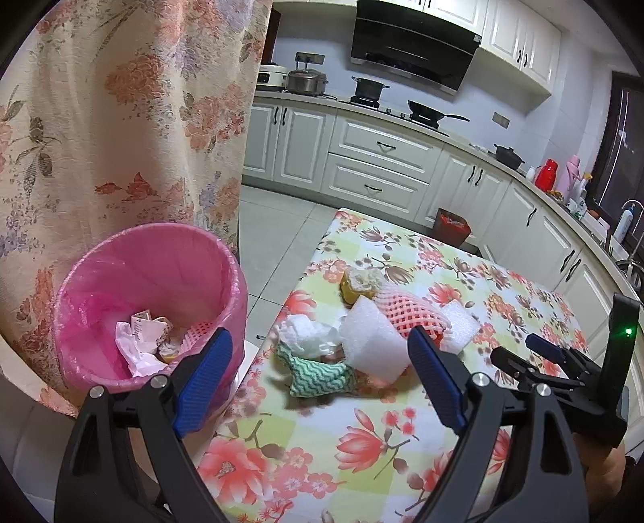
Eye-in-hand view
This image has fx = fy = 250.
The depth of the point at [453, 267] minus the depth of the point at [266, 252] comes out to -87.4 centimeters.
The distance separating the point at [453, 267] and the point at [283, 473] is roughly 48.5 centimeters.
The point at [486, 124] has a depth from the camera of 153.8 centimeters.
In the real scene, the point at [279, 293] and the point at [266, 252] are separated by 30.4 centimeters, point to point.
